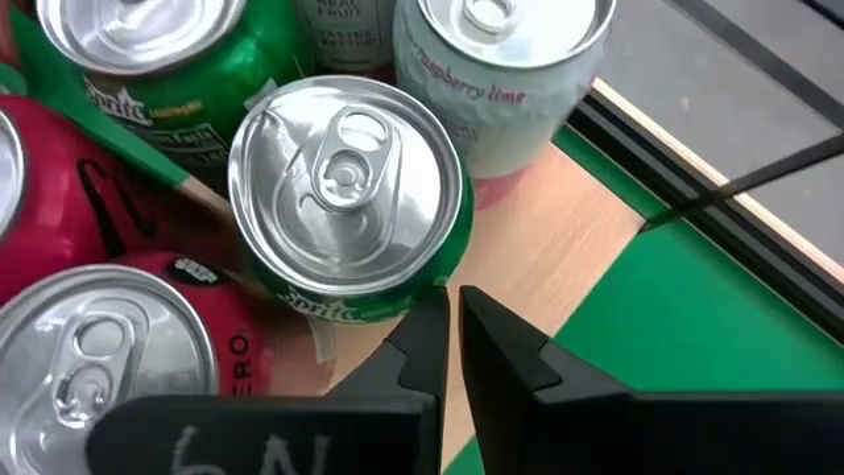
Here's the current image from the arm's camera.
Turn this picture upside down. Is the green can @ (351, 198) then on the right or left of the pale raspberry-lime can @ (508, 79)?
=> Right
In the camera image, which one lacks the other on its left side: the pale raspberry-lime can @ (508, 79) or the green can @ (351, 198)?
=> The green can
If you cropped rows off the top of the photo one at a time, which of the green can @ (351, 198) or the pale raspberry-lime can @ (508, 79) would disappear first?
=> The pale raspberry-lime can
